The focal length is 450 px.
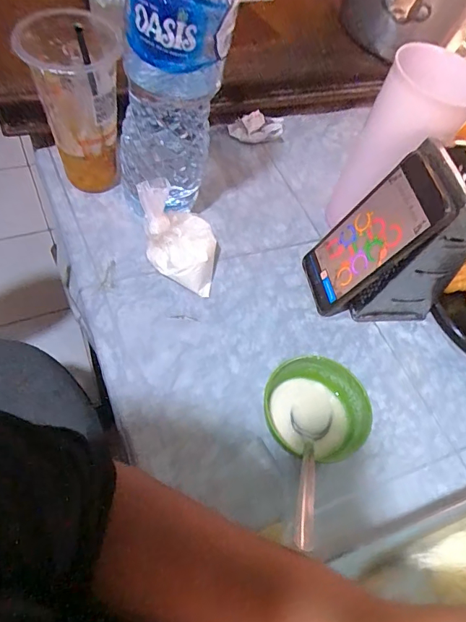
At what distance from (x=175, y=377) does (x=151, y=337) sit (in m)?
0.05

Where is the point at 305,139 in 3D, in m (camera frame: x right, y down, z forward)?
(0.102, -0.244, 0.647)

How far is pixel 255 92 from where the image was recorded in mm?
598

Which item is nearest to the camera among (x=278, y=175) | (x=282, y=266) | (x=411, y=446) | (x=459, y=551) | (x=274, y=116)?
(x=459, y=551)

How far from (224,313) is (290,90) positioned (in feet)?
1.16

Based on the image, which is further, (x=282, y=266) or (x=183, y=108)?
(x=282, y=266)

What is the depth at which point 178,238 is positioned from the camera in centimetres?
45.5

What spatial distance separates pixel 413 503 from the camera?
398mm

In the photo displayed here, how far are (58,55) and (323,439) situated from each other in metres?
0.41

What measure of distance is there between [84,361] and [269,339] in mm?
893

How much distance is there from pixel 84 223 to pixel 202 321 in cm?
18.0

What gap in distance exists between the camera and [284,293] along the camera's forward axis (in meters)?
0.49

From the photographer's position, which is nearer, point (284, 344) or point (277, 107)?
point (284, 344)

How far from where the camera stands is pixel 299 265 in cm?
51.8

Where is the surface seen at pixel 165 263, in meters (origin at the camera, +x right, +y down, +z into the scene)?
(-0.070, -0.049, 0.463)

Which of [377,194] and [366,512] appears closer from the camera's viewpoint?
[366,512]

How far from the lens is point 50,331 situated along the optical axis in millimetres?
1237

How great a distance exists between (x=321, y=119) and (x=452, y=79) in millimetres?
288

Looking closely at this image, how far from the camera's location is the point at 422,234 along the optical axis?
1.287 ft

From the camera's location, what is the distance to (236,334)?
45.3 centimetres

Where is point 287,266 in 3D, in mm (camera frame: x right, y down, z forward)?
(62, -50, 515)

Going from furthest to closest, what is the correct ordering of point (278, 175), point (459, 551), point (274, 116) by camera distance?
1. point (274, 116)
2. point (278, 175)
3. point (459, 551)

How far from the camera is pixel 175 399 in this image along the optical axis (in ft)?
1.32
